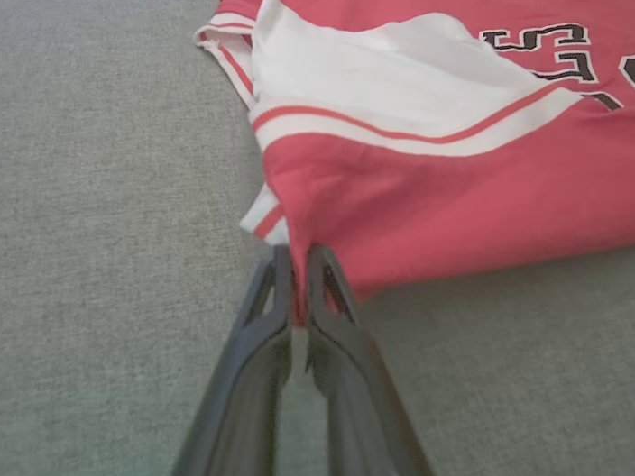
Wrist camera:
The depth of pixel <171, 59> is 20.2 centimeters.
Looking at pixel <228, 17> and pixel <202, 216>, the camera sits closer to pixel <202, 216>.
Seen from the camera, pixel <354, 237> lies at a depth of 12.5 centimeters.
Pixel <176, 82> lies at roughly 19.1 centimeters from the camera.
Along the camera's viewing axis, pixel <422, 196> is 14.0 centimeters out.
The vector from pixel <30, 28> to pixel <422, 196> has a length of 21.5 centimeters.
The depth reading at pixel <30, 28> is 21.1 centimeters.
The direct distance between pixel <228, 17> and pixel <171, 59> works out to 4.1 centimeters.
